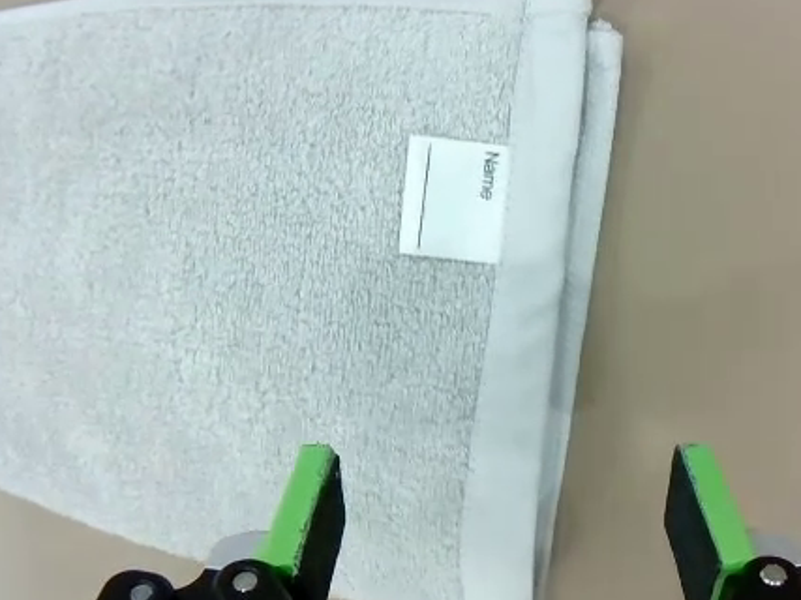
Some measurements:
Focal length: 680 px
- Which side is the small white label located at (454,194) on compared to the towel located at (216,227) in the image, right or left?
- right
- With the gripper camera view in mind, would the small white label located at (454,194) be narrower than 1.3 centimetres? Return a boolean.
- false
